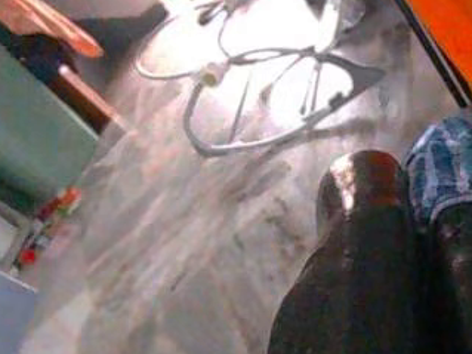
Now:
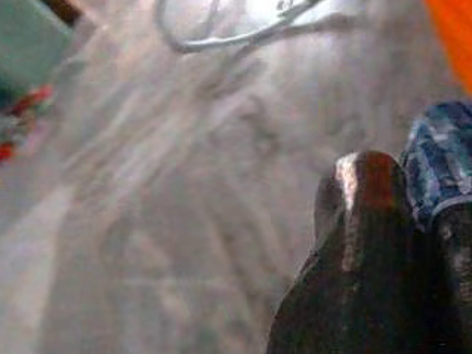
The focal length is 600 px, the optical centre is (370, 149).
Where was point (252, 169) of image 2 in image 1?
[277, 272]
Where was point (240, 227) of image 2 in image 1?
[266, 331]
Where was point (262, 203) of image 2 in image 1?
hidden
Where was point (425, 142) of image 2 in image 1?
on the gripper
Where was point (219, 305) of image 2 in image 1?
out of view
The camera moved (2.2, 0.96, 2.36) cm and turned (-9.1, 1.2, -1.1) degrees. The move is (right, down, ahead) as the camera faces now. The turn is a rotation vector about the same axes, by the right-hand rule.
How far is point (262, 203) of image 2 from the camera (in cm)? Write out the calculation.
Match in image 1: hidden, so can't triangulate
Depth by eye ≈ 117.4 cm
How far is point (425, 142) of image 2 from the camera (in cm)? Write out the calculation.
Match in image 1: it moves with the camera, so can't triangulate
Depth by eye ≈ 9.4 cm
